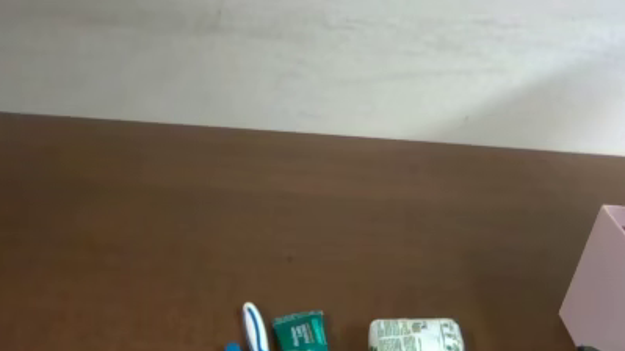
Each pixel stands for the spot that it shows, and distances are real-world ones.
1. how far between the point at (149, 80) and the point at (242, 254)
12.4 inches
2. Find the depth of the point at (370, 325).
13.6 inches
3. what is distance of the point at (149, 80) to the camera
24.7 inches
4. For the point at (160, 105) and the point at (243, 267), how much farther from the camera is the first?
9.7 inches
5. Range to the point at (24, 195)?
18.9 inches
